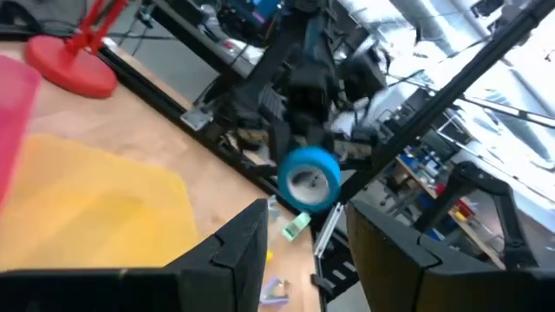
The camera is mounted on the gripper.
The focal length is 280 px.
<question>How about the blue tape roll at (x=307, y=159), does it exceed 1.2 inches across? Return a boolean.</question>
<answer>true</answer>
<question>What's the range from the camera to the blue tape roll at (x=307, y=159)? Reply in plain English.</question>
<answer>Looking through the camera, the blue tape roll at (x=307, y=159) is about 10.8 inches away.</answer>
